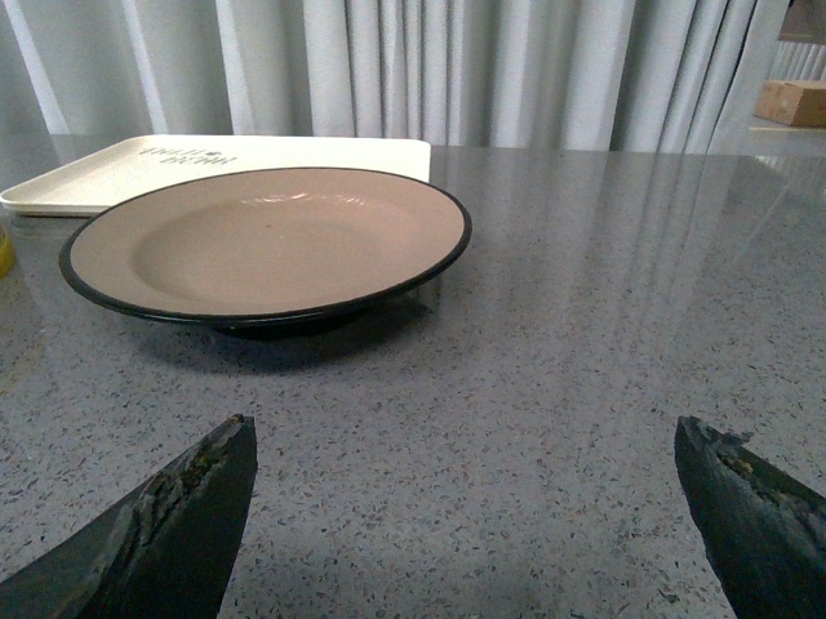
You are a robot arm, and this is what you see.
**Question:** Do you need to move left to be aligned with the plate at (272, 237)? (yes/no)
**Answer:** yes

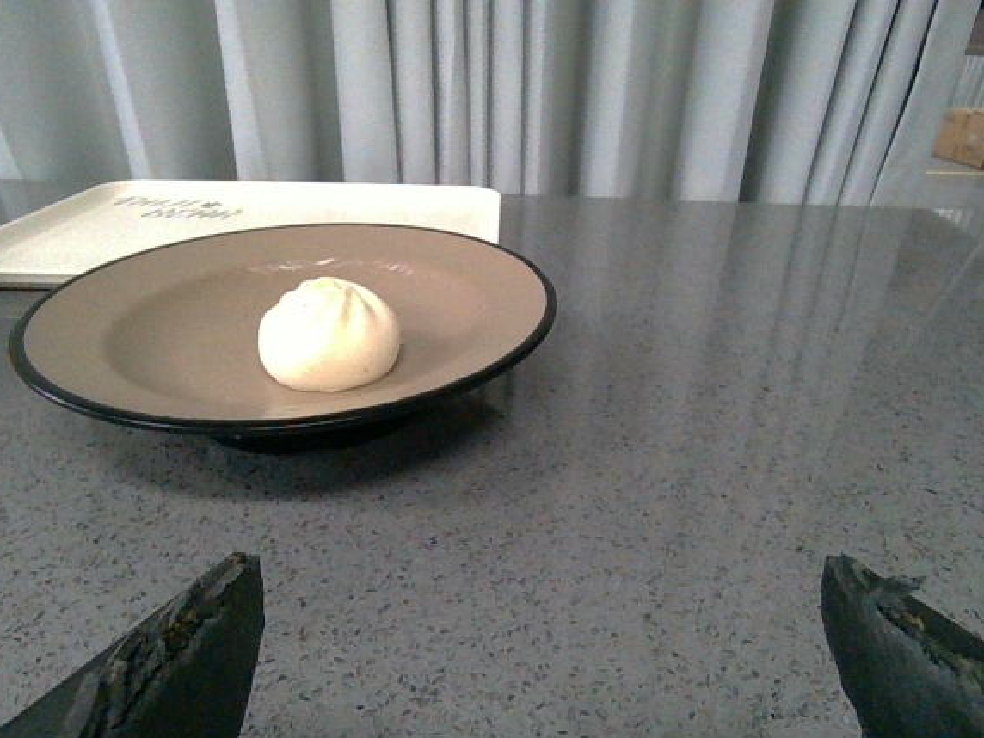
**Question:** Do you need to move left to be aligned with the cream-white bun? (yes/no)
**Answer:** yes

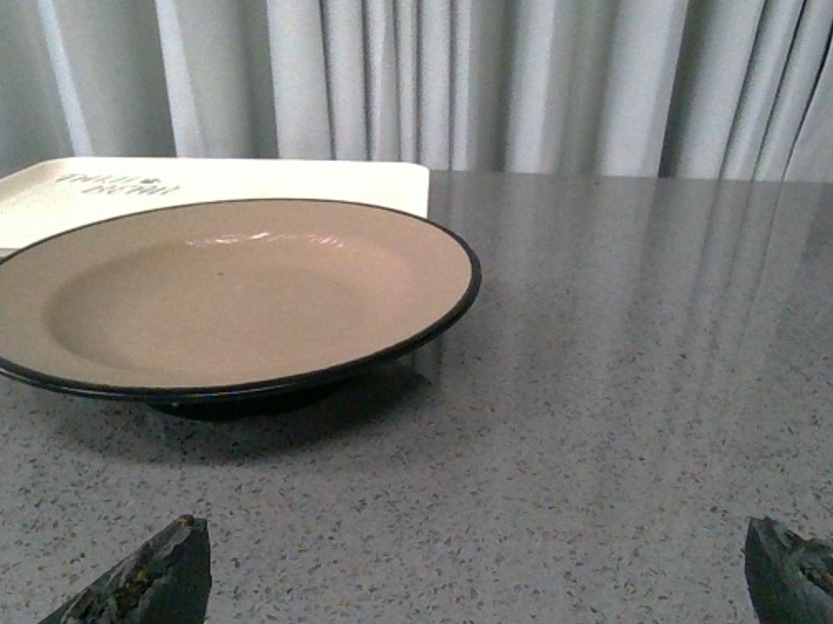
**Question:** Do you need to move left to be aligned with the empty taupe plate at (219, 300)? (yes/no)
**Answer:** yes

